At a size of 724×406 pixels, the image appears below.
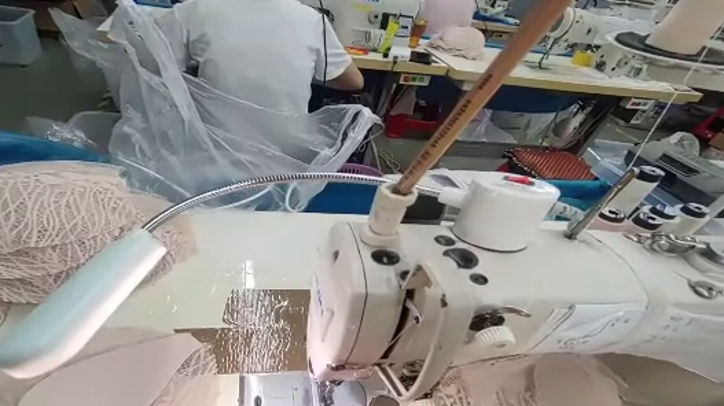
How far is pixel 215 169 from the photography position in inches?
19.79

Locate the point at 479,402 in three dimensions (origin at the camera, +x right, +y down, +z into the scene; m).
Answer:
(0.094, 0.207, 0.307)

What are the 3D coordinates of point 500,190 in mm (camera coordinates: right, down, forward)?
(63, -7, 203)

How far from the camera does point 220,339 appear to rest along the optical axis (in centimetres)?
34.9

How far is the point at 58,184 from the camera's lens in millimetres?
375

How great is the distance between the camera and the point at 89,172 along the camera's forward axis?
405 millimetres

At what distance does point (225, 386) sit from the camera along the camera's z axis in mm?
309

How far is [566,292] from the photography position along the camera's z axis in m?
0.195

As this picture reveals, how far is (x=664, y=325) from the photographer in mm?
211

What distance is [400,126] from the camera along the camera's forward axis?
8.269 ft

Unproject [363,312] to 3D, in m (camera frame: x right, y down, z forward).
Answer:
(0.001, 0.062, 0.177)

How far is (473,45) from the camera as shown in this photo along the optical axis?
5.426ft
